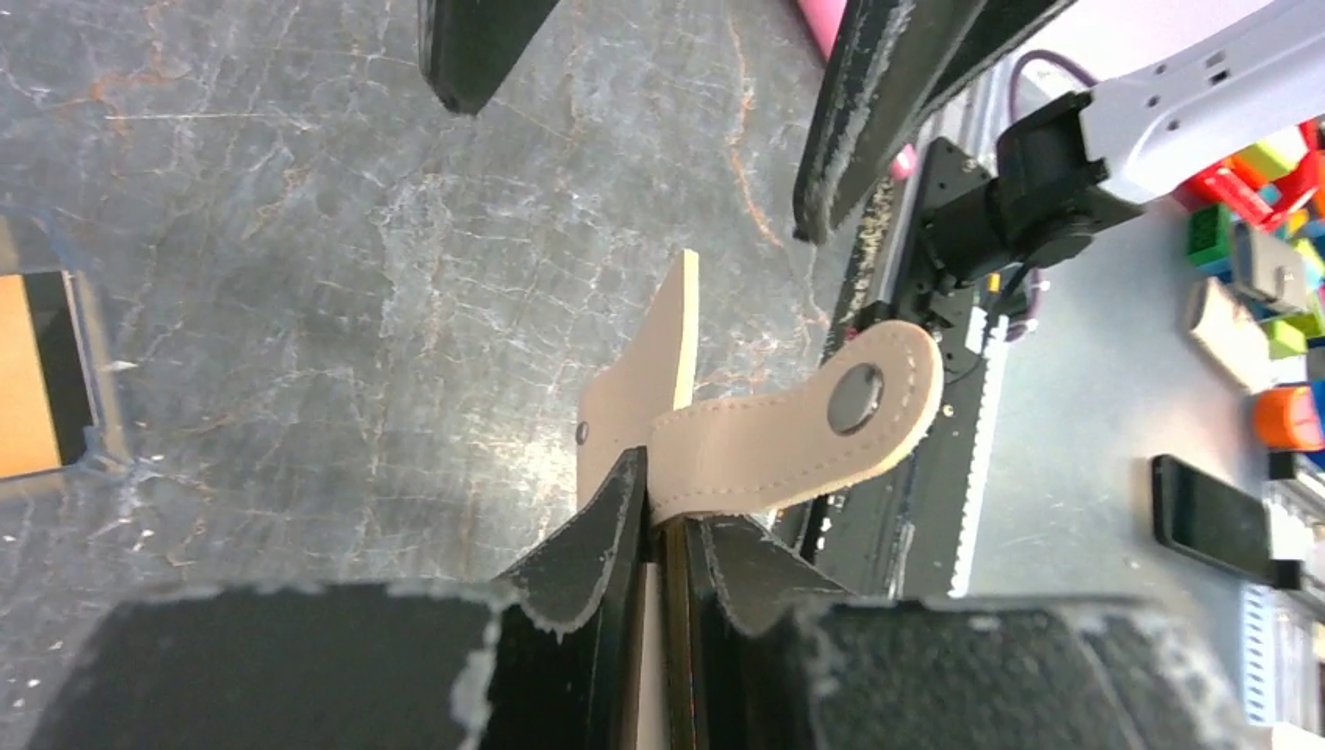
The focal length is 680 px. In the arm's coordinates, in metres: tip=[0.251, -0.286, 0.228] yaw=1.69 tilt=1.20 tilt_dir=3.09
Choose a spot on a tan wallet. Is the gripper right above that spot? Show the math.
Tan wallet: pixel (797, 438)
Going straight down, the gripper lands at: (664, 461)
Error right in the image: about -0.007 m (measured in the arm's xy plane; from this camera angle, the point appears right of the landing spot)
Error up in the image: about -0.007 m (measured in the arm's xy plane; from this camera angle, the point appears above the landing spot)
Image right, in the arm's axes = (cos(yaw), sin(yaw)) = (cos(1.69), sin(1.69)) = (-0.119, 0.993)
Image up, in the arm's axes = (-sin(yaw), cos(yaw)) = (-0.993, -0.119)
Move = error right * image right + error up * image up = -0.007 * (-0.119, 0.993) + (-0.007) * (-0.993, -0.119) = (0.008, -0.006) m
Goal = tip + move = (0.251, -0.286) + (0.008, -0.006) = (0.259, -0.292) m
Length of the move = sqrt(0.008^2 + (-0.006)^2) = 0.010 m
Lined up (within 0.02 m)? 0.010 < 0.02, so yes
